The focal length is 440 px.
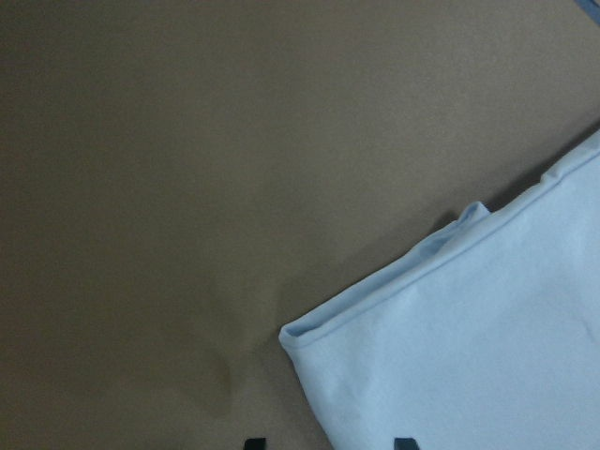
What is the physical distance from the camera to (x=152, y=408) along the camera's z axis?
168 mm

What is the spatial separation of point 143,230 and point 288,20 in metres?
0.106

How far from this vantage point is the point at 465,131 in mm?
211

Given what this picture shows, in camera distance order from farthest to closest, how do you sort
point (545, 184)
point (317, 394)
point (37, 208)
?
point (545, 184) > point (317, 394) > point (37, 208)

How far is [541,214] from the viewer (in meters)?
0.222

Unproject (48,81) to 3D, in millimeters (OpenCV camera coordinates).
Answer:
(-91, -53, 157)

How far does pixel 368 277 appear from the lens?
0.632ft

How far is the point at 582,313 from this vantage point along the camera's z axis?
232 mm

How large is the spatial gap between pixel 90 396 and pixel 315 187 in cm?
11.9

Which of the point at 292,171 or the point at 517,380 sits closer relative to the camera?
the point at 292,171

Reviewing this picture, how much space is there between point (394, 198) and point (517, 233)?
70 millimetres

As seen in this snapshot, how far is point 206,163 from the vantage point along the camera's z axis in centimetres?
17.4

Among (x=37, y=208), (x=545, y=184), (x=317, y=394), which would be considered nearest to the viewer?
(x=37, y=208)

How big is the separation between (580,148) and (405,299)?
0.425ft

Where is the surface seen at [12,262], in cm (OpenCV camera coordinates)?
(-10.2, 1.2, 15.4)

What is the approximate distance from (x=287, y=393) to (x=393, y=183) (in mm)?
103

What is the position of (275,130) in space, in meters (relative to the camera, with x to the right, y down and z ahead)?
(-0.011, -0.041, 0.183)

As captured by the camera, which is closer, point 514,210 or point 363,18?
point 363,18

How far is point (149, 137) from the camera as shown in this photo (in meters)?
0.168

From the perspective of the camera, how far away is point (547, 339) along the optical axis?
22.5cm

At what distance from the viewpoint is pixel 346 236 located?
0.192 metres

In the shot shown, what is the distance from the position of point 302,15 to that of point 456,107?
8.4 cm

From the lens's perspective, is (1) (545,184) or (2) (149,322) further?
(1) (545,184)
